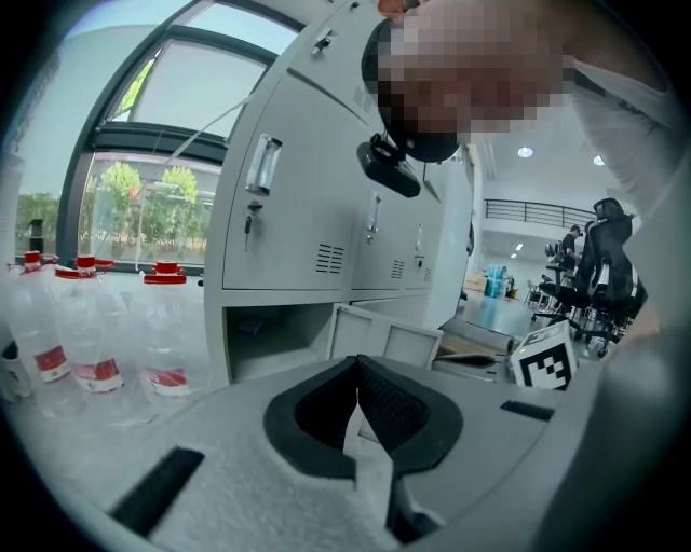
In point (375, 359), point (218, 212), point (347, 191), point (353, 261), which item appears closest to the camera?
point (375, 359)

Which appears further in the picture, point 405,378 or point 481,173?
point 481,173

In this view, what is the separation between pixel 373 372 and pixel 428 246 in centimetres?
72.3

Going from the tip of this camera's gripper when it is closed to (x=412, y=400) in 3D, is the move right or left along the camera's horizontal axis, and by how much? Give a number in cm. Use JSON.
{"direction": "right", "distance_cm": 1.9}

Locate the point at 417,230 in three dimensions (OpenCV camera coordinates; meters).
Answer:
(0.261, -0.183, 0.597)

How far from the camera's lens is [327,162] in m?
0.30

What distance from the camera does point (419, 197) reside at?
567mm

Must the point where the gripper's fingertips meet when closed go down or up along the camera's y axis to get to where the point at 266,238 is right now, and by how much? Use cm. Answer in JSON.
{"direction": "up", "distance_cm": 11.9}

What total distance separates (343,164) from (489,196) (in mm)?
7203

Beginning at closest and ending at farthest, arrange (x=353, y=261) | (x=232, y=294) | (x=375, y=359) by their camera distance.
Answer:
(x=375, y=359) → (x=232, y=294) → (x=353, y=261)

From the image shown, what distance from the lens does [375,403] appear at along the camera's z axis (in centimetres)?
8.0

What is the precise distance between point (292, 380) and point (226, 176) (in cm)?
28.8

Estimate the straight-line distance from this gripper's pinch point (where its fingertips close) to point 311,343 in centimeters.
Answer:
45.6

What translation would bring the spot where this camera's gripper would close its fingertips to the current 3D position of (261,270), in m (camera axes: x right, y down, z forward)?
(-0.162, -0.065, 0.155)

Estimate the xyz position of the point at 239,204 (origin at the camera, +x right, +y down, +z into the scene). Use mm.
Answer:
(-175, -115, 217)

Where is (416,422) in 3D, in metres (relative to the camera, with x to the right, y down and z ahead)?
(0.029, 0.063, 0.054)

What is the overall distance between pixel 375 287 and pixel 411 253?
0.23m

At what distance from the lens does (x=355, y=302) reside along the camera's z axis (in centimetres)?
43.3

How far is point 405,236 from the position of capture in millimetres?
549

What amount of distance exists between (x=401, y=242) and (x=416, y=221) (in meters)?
0.13

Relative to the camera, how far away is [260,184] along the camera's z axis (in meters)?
0.23

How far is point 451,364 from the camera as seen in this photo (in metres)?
0.20

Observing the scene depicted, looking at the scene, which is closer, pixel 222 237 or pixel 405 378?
pixel 405 378

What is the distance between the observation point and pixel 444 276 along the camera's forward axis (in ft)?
2.66

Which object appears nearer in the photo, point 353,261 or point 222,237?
point 222,237

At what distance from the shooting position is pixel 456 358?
0.22 meters

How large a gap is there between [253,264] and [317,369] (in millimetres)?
231
